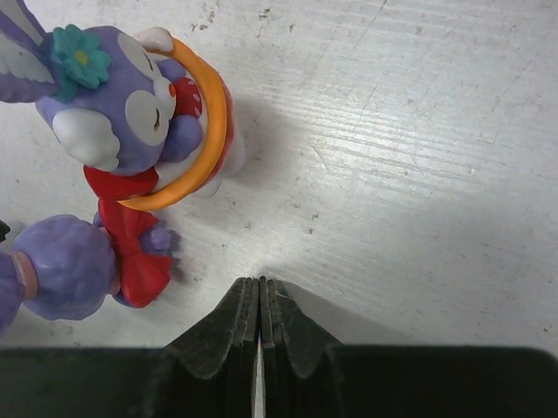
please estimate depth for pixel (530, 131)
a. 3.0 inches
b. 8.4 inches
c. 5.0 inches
c
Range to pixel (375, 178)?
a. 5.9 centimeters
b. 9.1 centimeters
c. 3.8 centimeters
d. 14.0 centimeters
d
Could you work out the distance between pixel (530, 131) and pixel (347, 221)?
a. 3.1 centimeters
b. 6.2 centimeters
b
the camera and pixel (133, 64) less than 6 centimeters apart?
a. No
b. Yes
a
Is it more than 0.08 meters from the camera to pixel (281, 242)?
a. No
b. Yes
b
